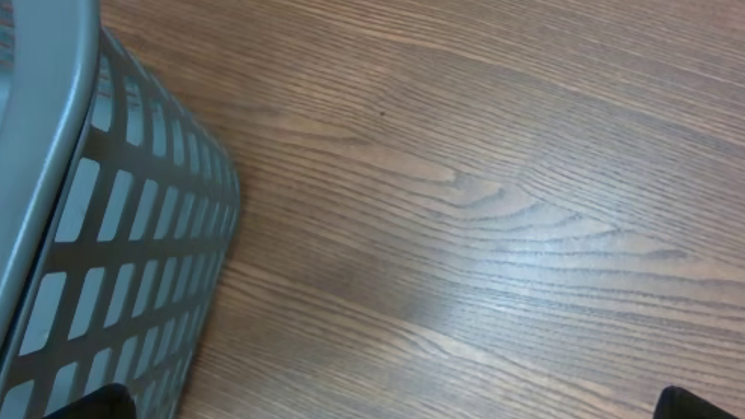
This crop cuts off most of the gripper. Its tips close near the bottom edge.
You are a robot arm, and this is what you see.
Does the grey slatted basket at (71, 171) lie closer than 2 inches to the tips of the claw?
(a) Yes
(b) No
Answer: (b)
